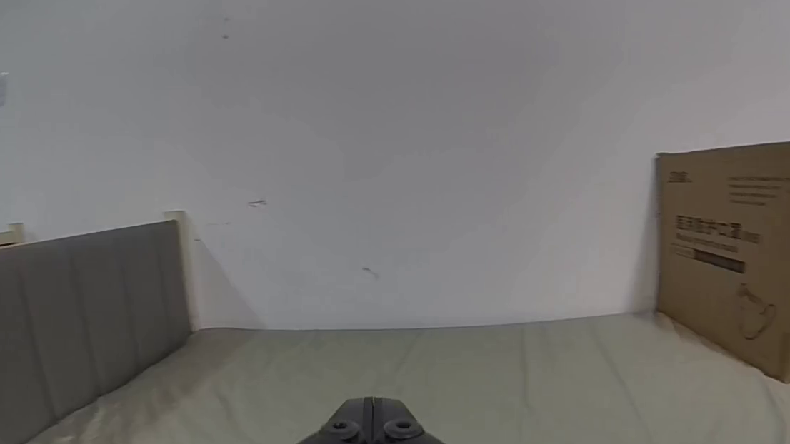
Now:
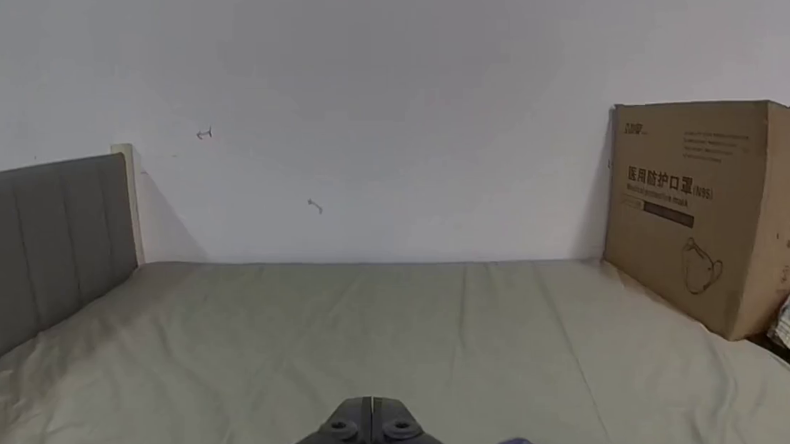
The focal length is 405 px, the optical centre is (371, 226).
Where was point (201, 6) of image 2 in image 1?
[250, 75]
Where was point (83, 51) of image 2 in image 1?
[134, 118]
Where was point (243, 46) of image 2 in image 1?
[294, 116]
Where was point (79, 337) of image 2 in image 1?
[139, 404]
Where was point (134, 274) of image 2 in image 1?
[190, 340]
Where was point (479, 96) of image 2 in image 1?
[528, 157]
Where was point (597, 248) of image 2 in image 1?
[650, 300]
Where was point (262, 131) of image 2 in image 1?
[316, 199]
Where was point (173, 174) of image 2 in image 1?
[228, 241]
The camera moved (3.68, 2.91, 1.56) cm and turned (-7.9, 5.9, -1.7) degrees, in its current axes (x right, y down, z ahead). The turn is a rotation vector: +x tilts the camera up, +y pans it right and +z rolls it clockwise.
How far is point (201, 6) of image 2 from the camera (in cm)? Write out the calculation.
Match in image 1: (250, 75)
Lens distortion: too large to triangulate
Estimated depth ~ 102.4 cm
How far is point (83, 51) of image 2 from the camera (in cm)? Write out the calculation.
Match in image 1: (134, 118)
Lens distortion: too large to triangulate
Estimated depth ~ 104.4 cm
